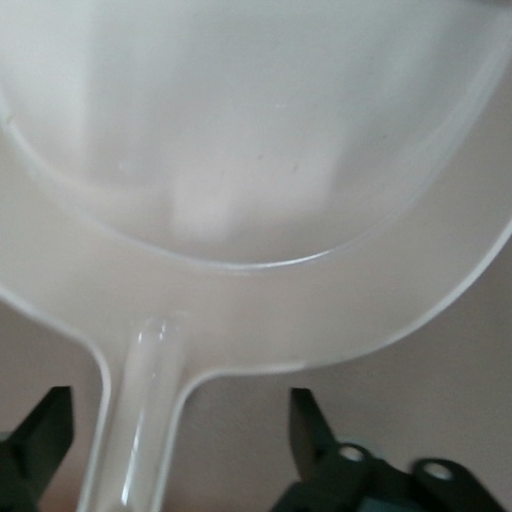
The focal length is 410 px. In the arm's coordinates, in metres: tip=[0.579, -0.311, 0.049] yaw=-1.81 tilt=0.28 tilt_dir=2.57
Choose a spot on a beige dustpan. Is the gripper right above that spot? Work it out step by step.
Beige dustpan: pixel (237, 128)
Where the gripper would land: (183, 406)
Gap right in the image ≈ 0.020 m
Gap up in the image ≈ 0.108 m
Image right, in the arm's axes = (cos(yaw), sin(yaw)) = (cos(-1.81), sin(-1.81)) = (-0.237, -0.972)
Image up, in the arm's axes = (-sin(yaw), cos(yaw)) = (0.972, -0.237)
Move = gap right × image right + gap up × image up = 0.020 × (-0.237, -0.972) + 0.108 × (0.972, -0.237) = (0.100, -0.045) m
New position = tip + move = (0.579, -0.311) + (0.100, -0.045) = (0.679, -0.356) m
Distance to move = √(0.100² + (-0.045)²) = 0.110 m
Lined up (within 0.02 m)? 0.110 ≥ 0.02, so no
